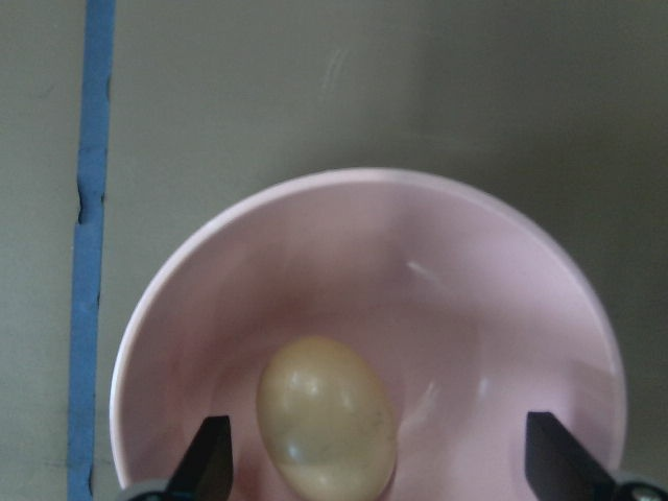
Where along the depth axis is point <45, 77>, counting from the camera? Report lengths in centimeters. Estimated at 16.9 cm.
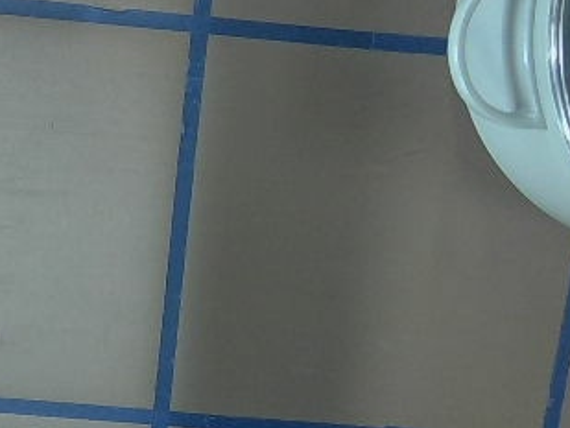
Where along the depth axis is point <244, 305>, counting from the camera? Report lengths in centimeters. Estimated at 51.3 cm.
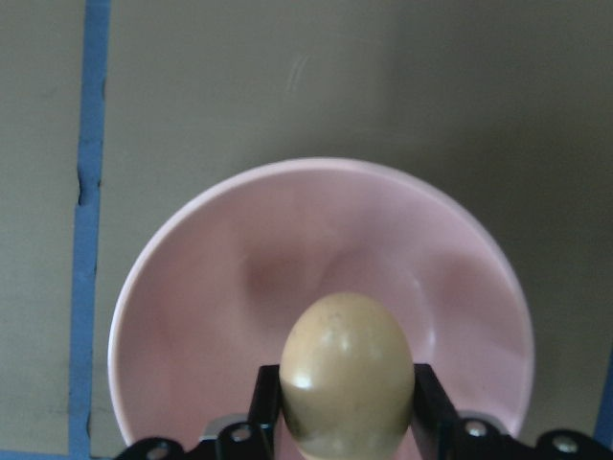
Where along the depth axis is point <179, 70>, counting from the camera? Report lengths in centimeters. Estimated at 18.3 cm.
